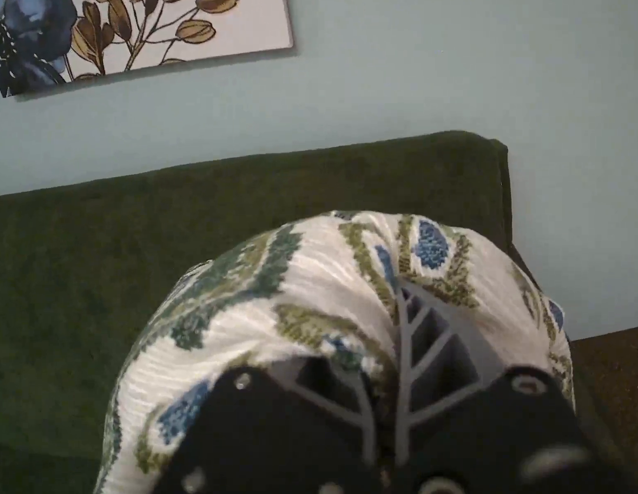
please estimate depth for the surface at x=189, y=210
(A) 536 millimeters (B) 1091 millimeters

(A)

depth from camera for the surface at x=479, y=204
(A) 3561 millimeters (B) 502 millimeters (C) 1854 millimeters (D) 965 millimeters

(B)

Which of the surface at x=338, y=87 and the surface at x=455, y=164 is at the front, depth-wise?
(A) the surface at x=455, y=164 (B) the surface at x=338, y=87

(A)

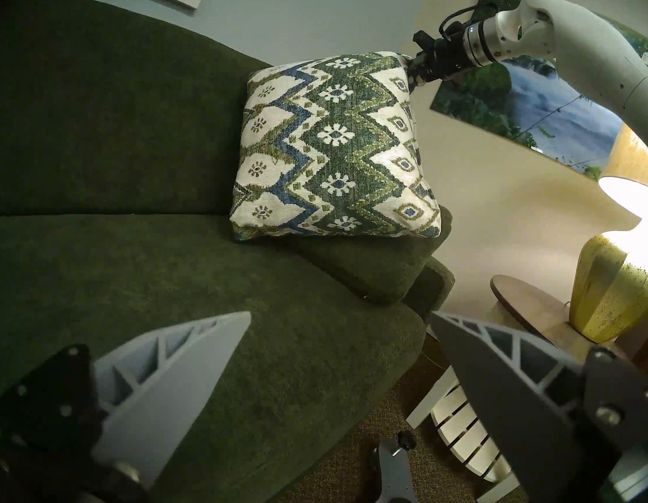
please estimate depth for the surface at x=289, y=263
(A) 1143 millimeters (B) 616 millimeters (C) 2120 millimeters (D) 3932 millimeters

(B)

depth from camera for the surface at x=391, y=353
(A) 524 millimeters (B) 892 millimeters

(A)

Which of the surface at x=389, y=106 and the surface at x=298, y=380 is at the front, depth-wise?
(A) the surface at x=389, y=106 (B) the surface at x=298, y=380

(B)

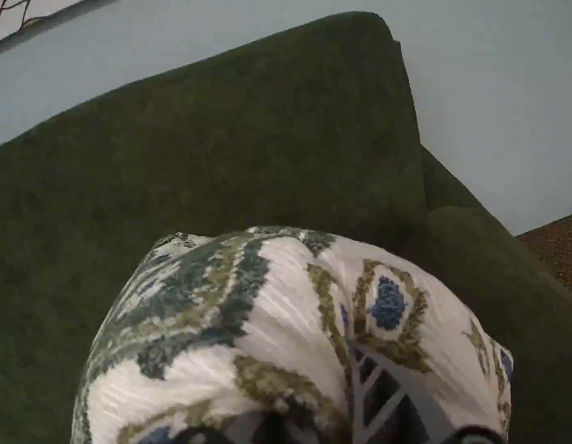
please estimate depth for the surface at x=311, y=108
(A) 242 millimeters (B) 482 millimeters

(B)

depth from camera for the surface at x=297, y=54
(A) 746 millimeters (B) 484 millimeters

(B)

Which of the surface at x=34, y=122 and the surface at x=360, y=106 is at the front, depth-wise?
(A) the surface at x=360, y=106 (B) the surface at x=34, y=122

(A)

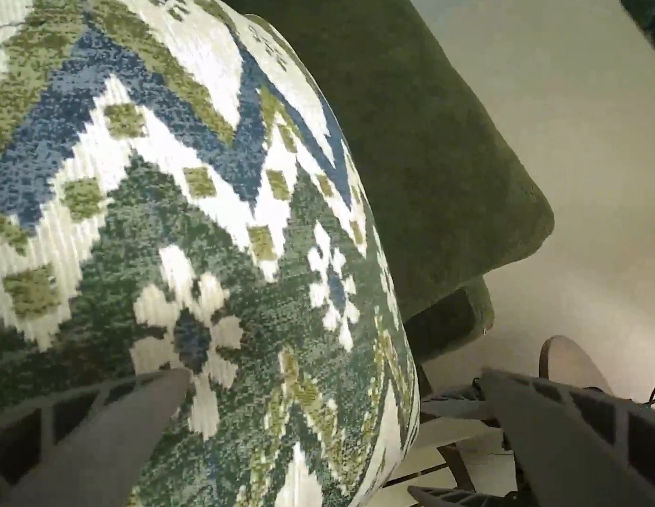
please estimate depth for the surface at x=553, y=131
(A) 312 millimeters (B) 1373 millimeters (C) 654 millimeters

(B)

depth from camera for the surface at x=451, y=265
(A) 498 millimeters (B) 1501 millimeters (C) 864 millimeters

(A)

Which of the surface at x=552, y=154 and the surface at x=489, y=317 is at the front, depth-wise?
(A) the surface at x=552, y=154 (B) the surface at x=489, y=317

(B)

